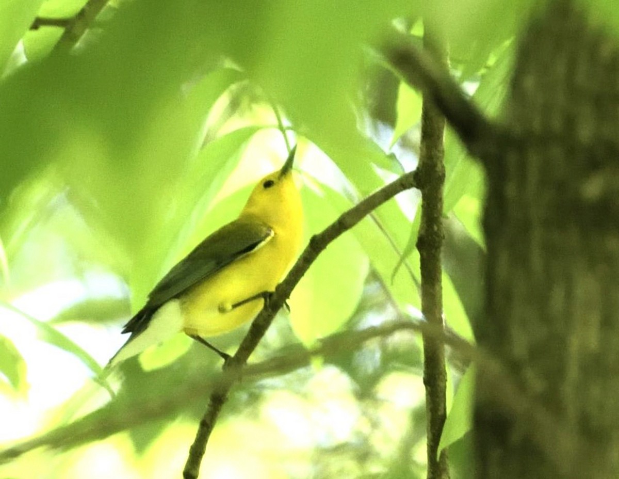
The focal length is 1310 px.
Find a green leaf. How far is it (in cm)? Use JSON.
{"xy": [454, 150], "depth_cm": 63.0}
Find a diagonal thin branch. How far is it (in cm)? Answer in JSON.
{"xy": [441, 93], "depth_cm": 46.3}
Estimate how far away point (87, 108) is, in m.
0.440
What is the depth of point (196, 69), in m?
0.437
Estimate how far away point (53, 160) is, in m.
0.440
